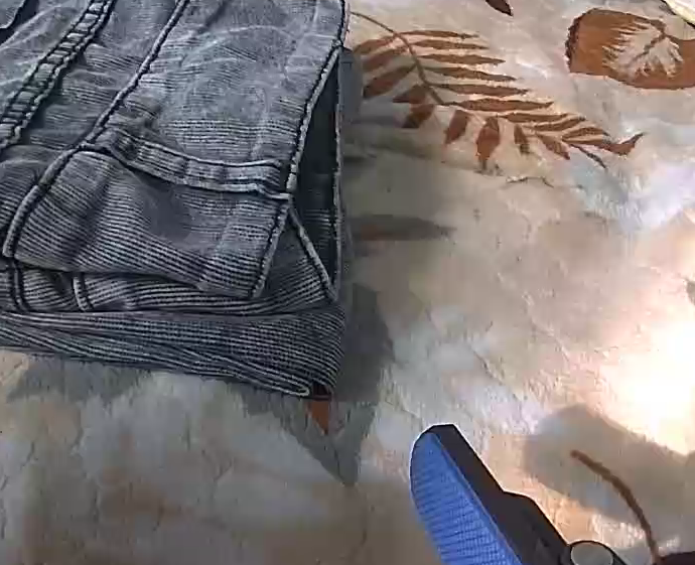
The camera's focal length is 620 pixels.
Input: Can you tell how far the point at (580, 358) is from the camera, in inches?
Output: 7.6 inches
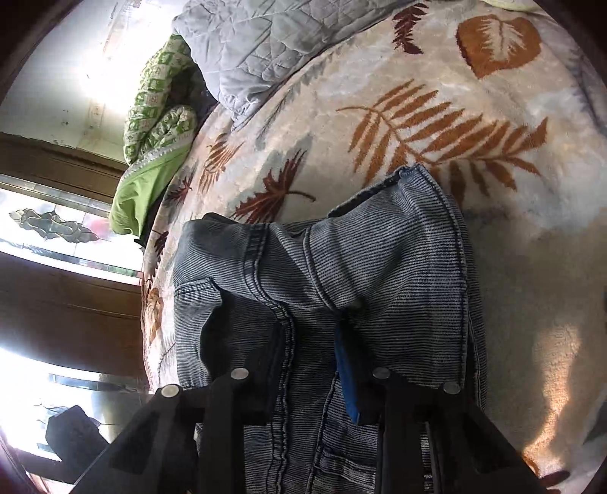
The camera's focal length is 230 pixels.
Input: Can you tell how far the point at (253, 105) is from the camera, in inches?
Output: 12.6 inches
